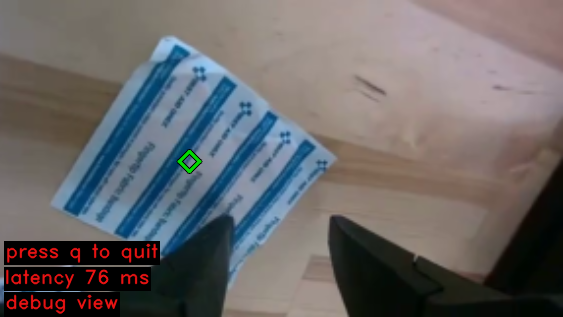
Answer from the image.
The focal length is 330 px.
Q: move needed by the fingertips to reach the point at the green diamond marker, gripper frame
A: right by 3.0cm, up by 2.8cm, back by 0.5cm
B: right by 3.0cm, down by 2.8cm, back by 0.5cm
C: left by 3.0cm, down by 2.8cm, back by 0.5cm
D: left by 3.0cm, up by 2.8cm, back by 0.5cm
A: D
